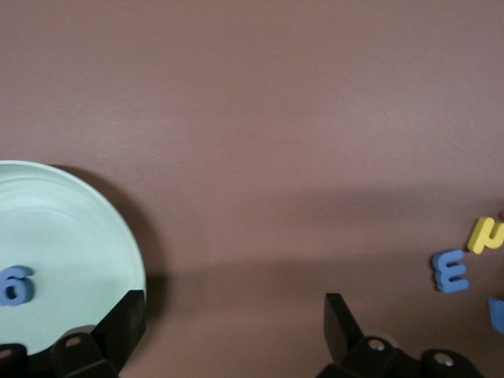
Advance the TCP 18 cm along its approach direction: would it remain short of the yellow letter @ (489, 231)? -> No
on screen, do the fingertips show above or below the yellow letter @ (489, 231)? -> Below
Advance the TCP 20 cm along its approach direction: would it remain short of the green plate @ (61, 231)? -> No
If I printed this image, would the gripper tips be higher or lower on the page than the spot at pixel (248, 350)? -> Higher
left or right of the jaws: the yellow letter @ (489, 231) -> Right
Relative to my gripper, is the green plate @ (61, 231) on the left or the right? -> Left
